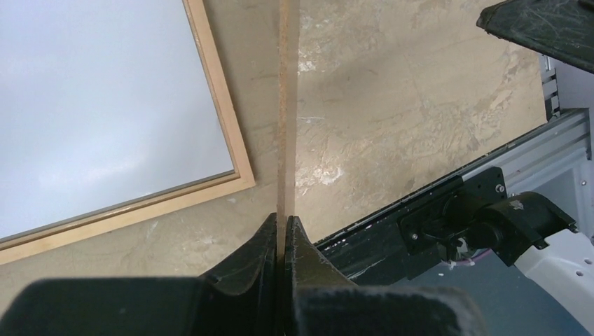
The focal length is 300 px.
> How much distance separates the camera from the point at [104, 82]?
The point at [104, 82] sits about 32.1 cm away.
> How much distance separates the camera from the point at [323, 110]?
The point at [323, 110] sits about 39.4 cm away.
> How much distance separates the camera from the point at [225, 128]?
The point at [225, 128] sits about 35.3 cm away.
> How much distance separates the camera from the point at [42, 90]?
The point at [42, 90] sits about 30.8 cm away.
> How much distance separates the camera from the point at [270, 116]?
The point at [270, 116] sits about 37.6 cm away.
> How much distance separates the camera from the point at [489, 142]?
The point at [489, 142] sits about 48.0 cm away.
